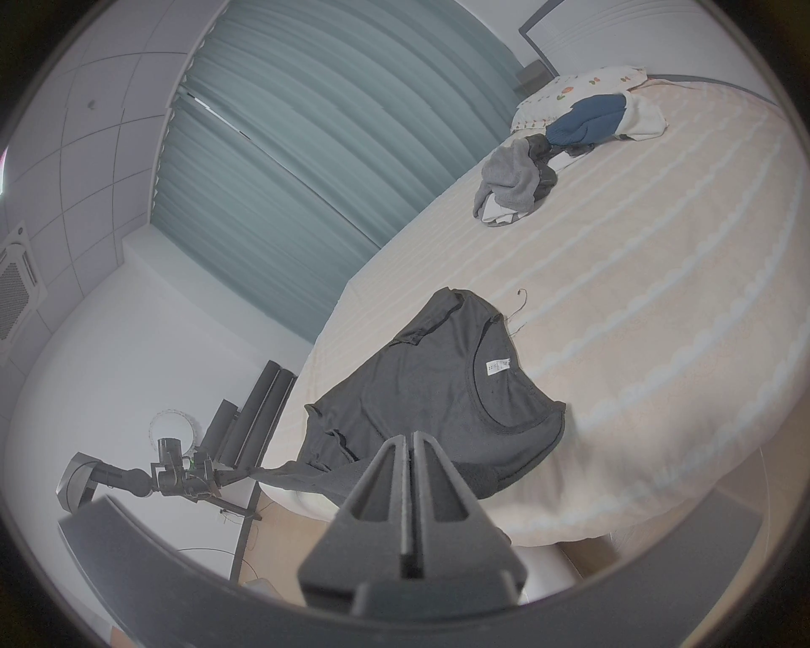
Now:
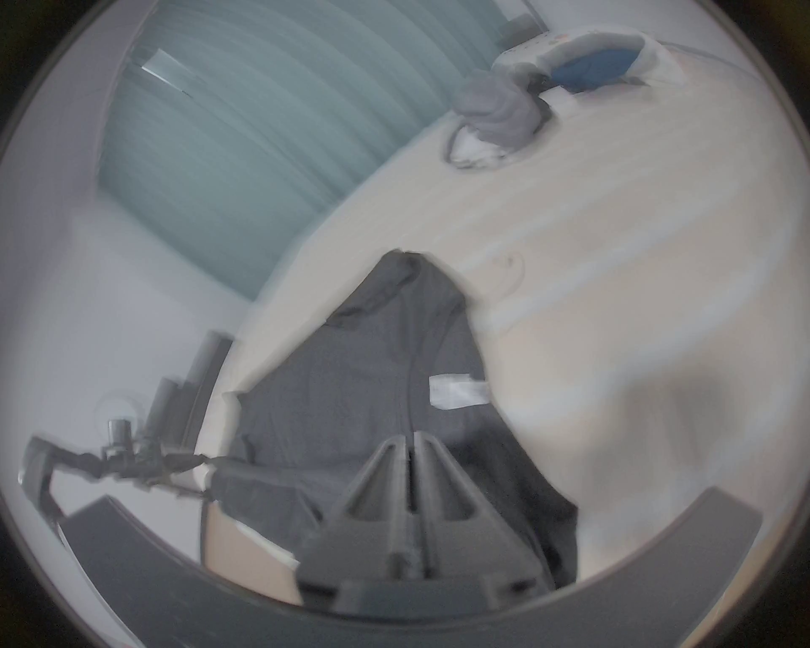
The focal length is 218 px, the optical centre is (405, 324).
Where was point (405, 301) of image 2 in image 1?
[460, 321]
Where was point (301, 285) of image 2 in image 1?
[369, 318]
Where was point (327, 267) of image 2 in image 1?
[393, 303]
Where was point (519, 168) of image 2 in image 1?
[528, 226]
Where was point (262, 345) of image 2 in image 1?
[338, 364]
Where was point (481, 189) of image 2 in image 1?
[503, 243]
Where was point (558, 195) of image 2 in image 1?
[550, 246]
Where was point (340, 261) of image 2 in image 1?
[404, 298]
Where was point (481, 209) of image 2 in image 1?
[503, 259]
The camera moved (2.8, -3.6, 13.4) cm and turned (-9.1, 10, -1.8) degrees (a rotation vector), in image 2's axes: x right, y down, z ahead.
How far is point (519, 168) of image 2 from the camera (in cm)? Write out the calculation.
In image 1: (528, 226)
Lens distortion: too large to triangulate
Depth: about 21.8 cm
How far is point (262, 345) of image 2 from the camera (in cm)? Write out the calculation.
In image 1: (338, 364)
Lens distortion: too large to triangulate
Depth: about 45.8 cm
